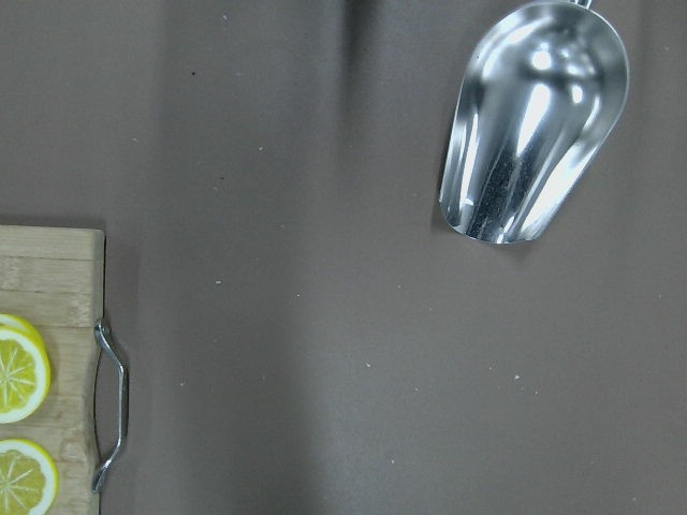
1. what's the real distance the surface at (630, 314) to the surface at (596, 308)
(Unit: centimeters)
2.5 cm.
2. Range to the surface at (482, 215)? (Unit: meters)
0.324 m.
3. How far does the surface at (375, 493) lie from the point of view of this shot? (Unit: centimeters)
34.8 cm.
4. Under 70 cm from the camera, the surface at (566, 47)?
Yes.
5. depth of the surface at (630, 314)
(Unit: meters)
0.344 m.
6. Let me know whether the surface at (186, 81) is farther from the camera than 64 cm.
No.
